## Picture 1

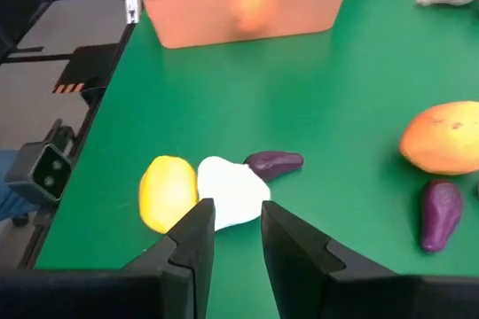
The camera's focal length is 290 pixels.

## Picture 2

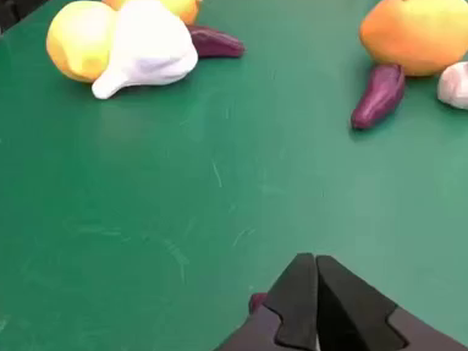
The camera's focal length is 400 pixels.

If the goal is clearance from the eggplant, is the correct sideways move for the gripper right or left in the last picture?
left
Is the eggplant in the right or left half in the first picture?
right
